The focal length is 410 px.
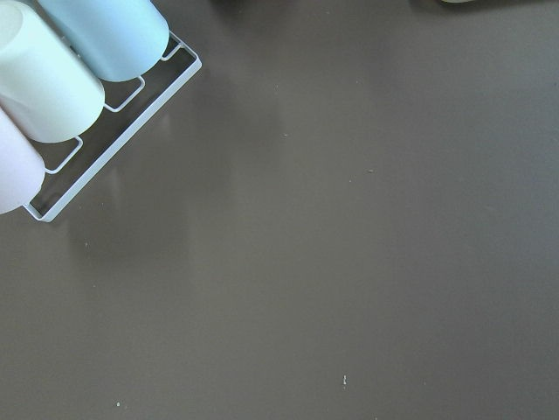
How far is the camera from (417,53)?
405 millimetres

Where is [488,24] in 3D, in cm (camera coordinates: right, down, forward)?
(20.8, -18.7, 40.4)

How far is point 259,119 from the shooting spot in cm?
40.6

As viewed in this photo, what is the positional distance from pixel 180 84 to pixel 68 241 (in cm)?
19.3

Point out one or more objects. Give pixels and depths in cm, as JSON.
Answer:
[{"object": "cup rack", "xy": [123, 145], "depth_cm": 41.3}]

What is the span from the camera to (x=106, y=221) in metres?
0.40

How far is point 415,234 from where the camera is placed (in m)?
0.38

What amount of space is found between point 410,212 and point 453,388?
0.520 feet

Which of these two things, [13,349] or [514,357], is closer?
[514,357]

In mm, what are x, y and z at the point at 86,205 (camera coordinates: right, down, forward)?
(-193, -7, 405)

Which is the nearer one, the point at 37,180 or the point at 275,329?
the point at 37,180

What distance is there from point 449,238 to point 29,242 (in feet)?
1.33

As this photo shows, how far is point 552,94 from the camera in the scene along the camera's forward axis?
1.271 feet

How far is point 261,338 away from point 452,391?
17.3cm

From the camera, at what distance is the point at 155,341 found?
37.8cm

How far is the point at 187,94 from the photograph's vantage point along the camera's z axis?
0.42 metres

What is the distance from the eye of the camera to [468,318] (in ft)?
1.18
